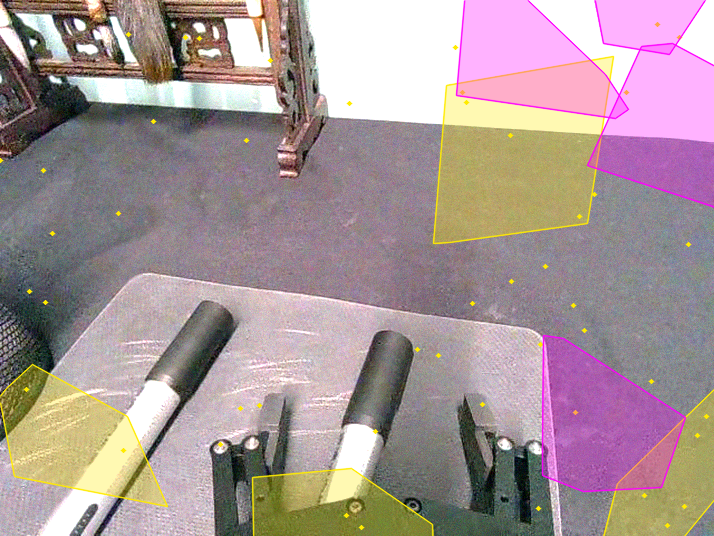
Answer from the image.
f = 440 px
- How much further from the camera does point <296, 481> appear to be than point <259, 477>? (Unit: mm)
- 42 millimeters
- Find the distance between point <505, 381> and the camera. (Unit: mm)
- 196 millimeters
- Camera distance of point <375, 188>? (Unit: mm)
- 309 millimeters
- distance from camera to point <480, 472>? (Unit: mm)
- 140 millimeters
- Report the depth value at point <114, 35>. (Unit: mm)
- 325 millimeters
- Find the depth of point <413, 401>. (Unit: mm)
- 191 millimeters
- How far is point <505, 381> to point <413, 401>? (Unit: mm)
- 43 millimeters
